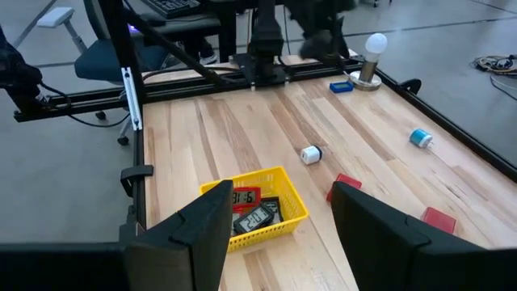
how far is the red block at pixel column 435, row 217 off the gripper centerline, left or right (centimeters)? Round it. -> right by 29cm
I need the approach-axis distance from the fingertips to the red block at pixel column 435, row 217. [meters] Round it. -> 0.27m
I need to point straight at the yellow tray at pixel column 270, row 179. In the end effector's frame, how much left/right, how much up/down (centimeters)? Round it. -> right by 1cm and down by 17cm
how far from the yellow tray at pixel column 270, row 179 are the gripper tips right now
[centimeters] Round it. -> 37cm
